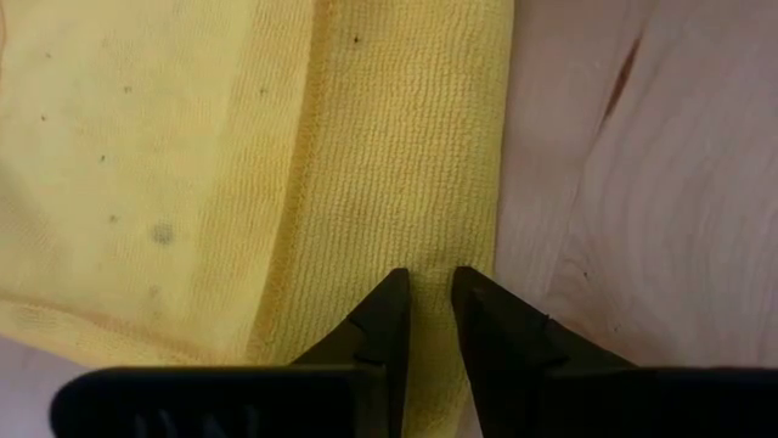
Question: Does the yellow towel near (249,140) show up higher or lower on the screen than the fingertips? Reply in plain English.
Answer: The yellow towel near (249,140) is higher in the camera image.

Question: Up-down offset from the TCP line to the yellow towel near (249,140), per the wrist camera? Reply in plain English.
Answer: Should be 3.7 centimeters up.

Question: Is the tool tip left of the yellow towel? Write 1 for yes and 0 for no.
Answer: 0

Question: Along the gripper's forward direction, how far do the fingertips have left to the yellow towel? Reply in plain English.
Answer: 3.3 centimeters or so.

